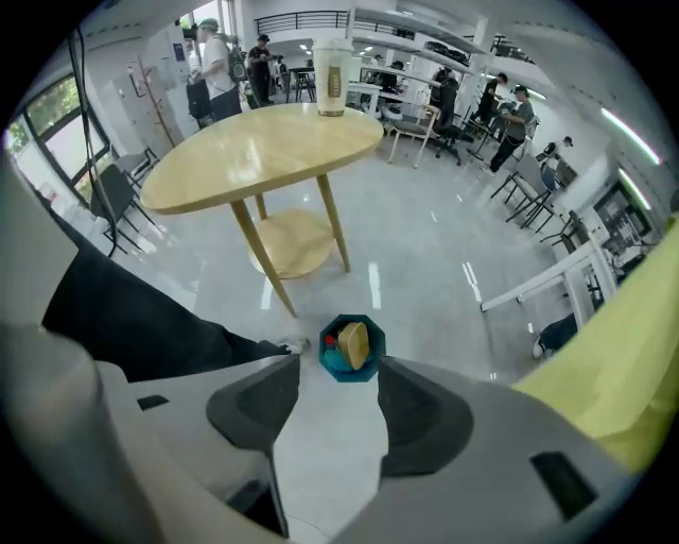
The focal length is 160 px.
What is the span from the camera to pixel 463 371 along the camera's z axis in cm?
67.6

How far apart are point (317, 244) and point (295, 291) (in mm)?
334

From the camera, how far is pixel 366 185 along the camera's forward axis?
1.300 meters

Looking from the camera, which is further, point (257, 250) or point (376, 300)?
point (376, 300)

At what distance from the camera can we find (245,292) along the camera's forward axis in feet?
2.756

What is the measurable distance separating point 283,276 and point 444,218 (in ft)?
4.407

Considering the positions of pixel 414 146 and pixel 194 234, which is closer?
pixel 194 234

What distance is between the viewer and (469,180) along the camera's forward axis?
5.215 ft

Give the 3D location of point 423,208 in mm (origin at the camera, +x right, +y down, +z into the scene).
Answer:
(724, -570, 1204)

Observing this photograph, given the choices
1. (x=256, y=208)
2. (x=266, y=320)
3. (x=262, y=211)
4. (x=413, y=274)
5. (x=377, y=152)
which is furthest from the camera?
(x=377, y=152)

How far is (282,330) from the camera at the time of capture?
0.763 m

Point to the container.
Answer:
(353,343)

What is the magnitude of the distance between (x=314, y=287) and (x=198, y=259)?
34.71 inches

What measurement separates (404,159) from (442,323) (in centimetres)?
187.9

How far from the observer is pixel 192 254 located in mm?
945

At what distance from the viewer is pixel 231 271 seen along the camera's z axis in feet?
2.933

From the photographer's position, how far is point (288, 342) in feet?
2.302

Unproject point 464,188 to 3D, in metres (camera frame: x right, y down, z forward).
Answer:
(1.476, -1.026, 1.454)

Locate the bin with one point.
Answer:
(335,366)
